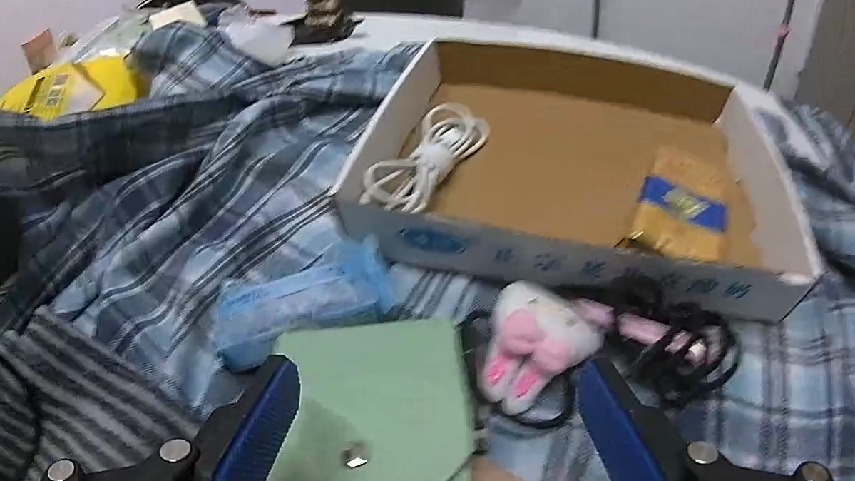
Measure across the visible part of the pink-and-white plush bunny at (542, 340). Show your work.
Real size ~ 5.1 cm
Edge pixels: (514, 415), (559, 297)
Size in pixels = sqrt((559 - 514)**2 + (415 - 297)**2) = 126 px
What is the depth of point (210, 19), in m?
0.44
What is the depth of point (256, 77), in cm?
32.1
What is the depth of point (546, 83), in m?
0.31
